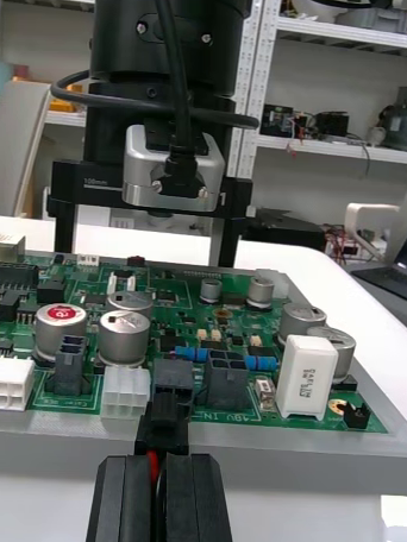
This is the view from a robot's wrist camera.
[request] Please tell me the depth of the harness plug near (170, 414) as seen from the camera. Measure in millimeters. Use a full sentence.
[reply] In camera coordinates, the harness plug near (170, 414) has a depth of 118 mm.
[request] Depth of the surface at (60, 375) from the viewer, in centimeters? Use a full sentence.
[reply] The estimated depth of the surface at (60, 375) from the camera is 14.5 cm.
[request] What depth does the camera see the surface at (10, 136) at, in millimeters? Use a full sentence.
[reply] Along the camera's viewing axis, the surface at (10, 136) is 1104 mm out.
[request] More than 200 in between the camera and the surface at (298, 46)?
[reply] no
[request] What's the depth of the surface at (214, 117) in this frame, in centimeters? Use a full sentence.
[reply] From where the picture was taken, the surface at (214, 117) is about 22.7 cm away.
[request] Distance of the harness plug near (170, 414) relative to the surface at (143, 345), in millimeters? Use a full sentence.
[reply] In the real scene, the surface at (143, 345) and the harness plug near (170, 414) are separated by 50 mm, point to point.
